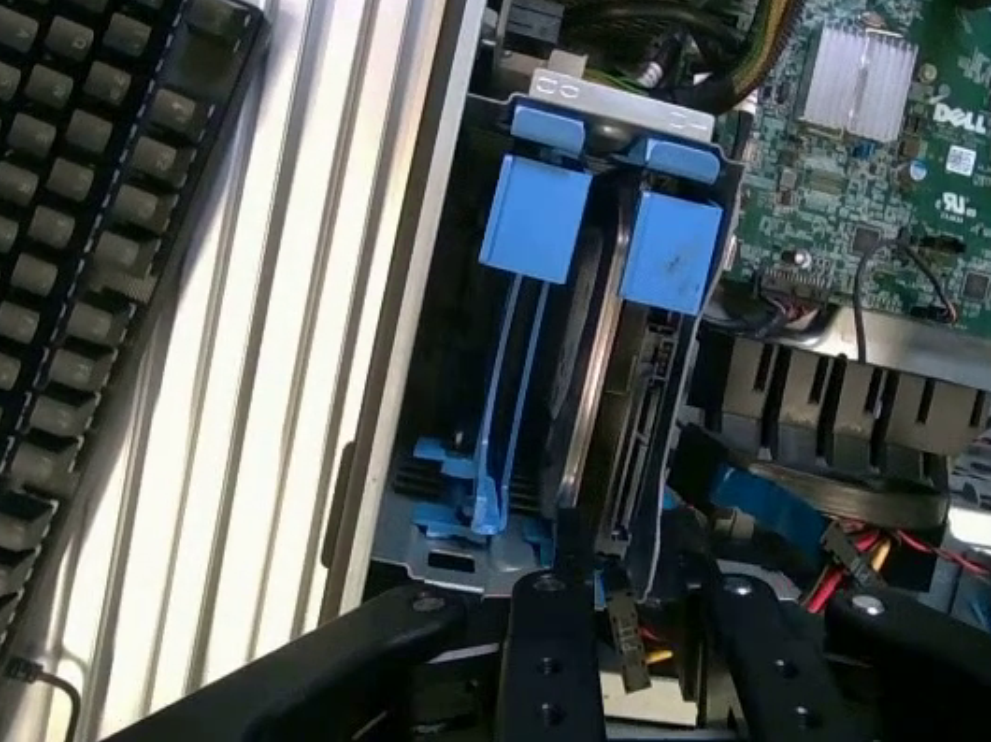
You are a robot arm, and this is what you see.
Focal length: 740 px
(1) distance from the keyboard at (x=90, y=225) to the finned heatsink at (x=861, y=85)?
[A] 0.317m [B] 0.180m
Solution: A
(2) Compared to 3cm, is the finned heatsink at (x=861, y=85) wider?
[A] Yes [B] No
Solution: A
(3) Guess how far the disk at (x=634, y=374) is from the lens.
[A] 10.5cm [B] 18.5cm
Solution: B
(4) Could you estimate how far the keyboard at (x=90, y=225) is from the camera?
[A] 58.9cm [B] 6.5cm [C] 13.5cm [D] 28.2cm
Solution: D
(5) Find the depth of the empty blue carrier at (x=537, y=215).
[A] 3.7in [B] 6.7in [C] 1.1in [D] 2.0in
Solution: B
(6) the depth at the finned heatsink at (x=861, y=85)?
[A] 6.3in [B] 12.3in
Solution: B
